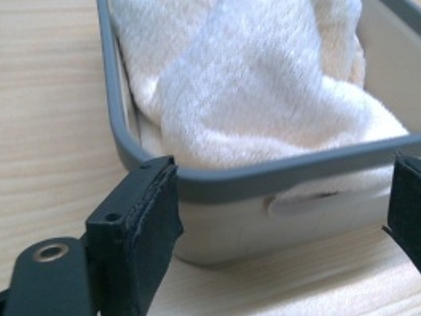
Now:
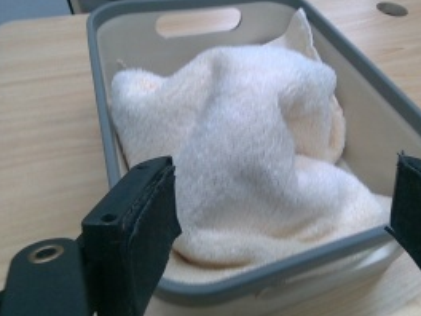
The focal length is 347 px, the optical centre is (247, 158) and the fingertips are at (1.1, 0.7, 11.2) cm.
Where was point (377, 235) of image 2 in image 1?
[404, 144]
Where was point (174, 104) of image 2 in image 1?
out of view
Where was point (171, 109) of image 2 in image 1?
[180, 2]
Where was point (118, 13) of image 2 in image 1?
out of view
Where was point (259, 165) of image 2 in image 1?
[280, 50]
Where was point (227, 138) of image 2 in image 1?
[245, 19]
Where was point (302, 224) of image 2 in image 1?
[323, 135]
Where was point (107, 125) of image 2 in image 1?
[108, 26]
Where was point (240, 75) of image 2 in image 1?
out of view
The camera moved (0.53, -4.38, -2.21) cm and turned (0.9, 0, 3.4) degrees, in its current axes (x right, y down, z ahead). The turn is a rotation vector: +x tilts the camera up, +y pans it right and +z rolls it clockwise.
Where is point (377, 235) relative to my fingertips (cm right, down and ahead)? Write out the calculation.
Same point in image 1: (404, 144)
Lens distortion: small
Without the rotation = (404, 144) rotated by (-0.9, 0, -3.4) degrees = (403, 140)
Disparity in y = 140 − 235 = -95 px
Pixels from centre = 140 − 158 = -18 px
Depth = (focal length × move down − pixels from centre × move ahead) ÷ disparity = (347 × (-4.38) − (-18) × (-2.21)) ÷ (-95) = (-1519.86 − 39.78) ÷ (-95) = -1559.64 ÷ (-95) = 16.4 cm
Right of the camera = (x − centre x) × depth ÷ focal length = (377 − 247) × 16.4 ÷ 347 = 6.1 cm
Down from the camera = (y − centre y) × depth ÷ focal length = (235 − 158) × 16.4 ÷ 347 = 3.6 cm
From the fingertips = (right, down, depth) − fingertips = (6.1, 3.6, 16.4) − (1.1, 0.7, 11.2) = (5.0, 2.9, 5.2) cm
Between the fingers? no
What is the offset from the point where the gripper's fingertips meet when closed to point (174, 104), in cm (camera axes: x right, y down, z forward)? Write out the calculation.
Same point in image 1: out of view, so can't triangulate
Depth by eye ≈ 19.0 cm
Right of the camera = (x − centre x) × depth ÷ focal length = (174 − 247) × 19.0 ÷ 347 = -4.0 cm
Down from the camera = (y − centre y) × depth ÷ focal length = (104 − 158) × 19.0 ÷ 347 = -3.0 cm
From the fingertips = (right, down, depth) − fingertips = (-4.0, -3.0, 19.0) − (1.1, 0.7, 11.2) = (-5.1, -3.7, 7.8) cm
Between the fingers? no
